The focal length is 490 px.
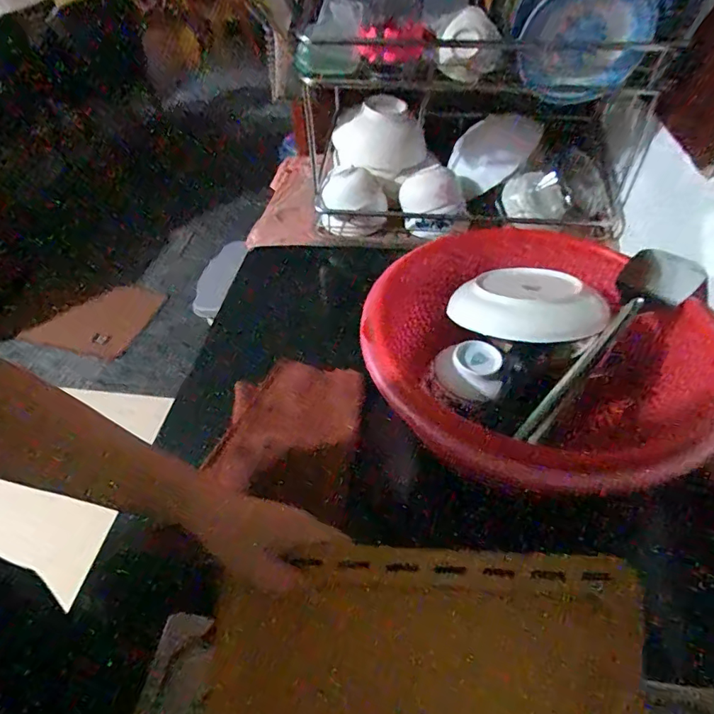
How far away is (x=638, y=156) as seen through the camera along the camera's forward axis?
0.727 m

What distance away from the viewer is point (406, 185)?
86.0cm

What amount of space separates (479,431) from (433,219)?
1.411 ft

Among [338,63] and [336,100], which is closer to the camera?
[338,63]

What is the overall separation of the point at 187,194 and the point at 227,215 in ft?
0.307

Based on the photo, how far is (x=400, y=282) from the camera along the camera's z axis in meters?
0.574

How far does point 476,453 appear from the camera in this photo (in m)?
0.523

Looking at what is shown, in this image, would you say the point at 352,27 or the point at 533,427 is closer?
the point at 533,427

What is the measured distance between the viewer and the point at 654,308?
20.59 inches

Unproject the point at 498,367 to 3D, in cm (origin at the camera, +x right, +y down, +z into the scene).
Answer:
(15.3, 1.2, 52.7)

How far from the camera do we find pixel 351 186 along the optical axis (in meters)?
0.843

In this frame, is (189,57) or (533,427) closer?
(533,427)

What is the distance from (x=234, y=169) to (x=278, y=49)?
0.319 m

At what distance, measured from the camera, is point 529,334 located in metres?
0.516

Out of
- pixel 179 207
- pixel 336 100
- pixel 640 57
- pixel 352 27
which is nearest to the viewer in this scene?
pixel 640 57

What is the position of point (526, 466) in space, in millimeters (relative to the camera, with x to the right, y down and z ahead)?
(177, 114, 507)

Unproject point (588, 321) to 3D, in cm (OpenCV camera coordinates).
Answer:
(24.6, -3.7, 51.7)

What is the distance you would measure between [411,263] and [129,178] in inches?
29.78

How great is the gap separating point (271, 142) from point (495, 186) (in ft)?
1.531

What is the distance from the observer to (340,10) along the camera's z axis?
2.171 feet

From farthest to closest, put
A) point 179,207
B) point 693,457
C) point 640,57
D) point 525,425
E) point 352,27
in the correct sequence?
point 179,207
point 352,27
point 640,57
point 525,425
point 693,457

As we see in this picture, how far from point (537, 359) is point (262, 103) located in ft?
2.453

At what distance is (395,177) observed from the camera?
0.899m
